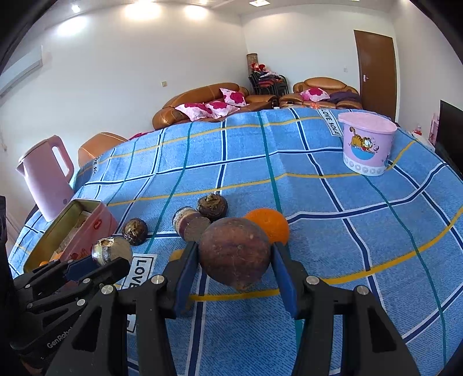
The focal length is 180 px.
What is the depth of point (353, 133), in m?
0.204
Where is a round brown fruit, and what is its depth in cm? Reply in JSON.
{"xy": [234, 252], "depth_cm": 9.9}
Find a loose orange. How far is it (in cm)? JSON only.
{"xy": [269, 226], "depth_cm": 14.9}
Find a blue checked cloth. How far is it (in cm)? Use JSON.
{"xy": [347, 217], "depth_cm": 17.0}
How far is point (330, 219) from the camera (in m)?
0.174
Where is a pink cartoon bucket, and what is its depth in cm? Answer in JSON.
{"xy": [367, 142], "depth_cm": 19.0}
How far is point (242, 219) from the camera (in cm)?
11.5
